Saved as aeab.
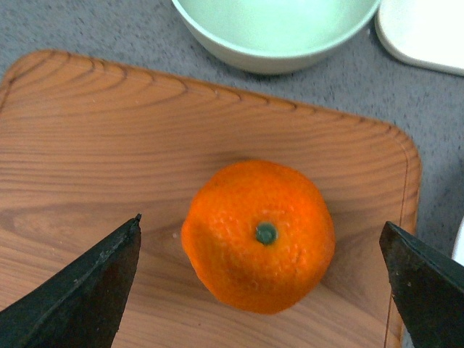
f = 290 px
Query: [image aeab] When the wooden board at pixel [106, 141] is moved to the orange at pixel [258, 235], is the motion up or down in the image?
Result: Down.
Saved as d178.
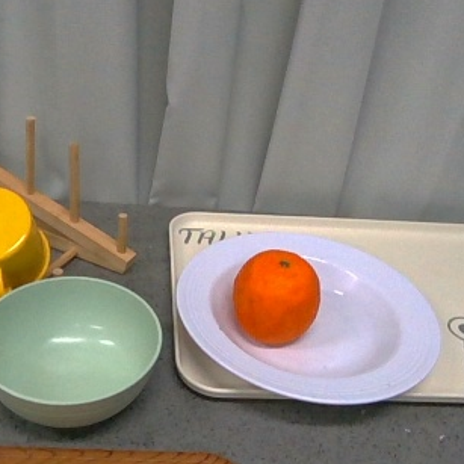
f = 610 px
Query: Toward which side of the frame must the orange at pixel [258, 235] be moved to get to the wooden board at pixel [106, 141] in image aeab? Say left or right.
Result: Left.
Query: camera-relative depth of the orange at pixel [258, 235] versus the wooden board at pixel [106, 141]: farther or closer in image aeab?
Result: Closer.
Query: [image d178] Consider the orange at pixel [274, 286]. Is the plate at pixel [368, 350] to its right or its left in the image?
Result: Right.
